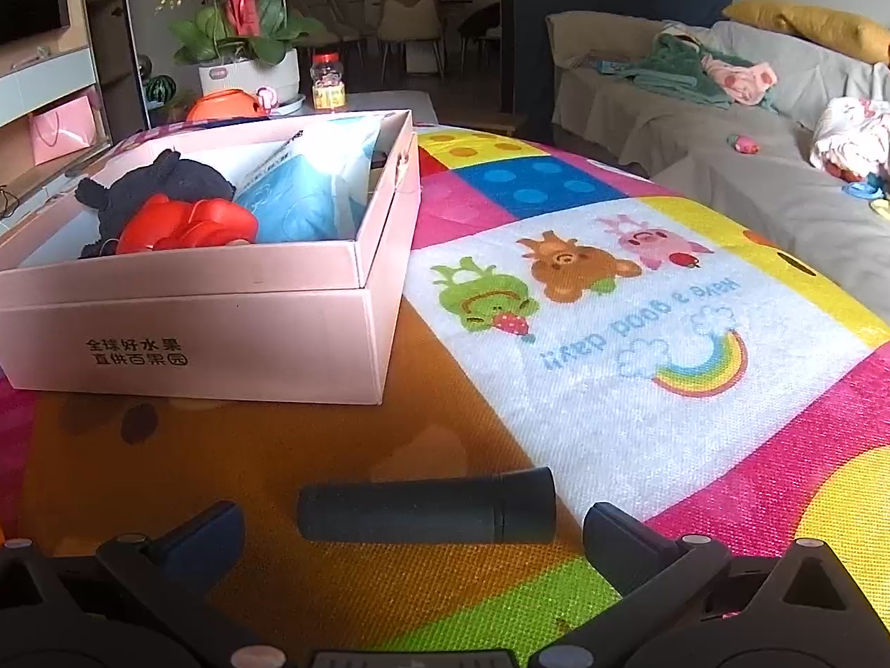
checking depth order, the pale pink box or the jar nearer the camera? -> the pale pink box
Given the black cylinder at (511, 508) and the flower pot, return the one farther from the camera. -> the flower pot
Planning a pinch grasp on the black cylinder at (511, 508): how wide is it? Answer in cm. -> about 1.8 centimetres
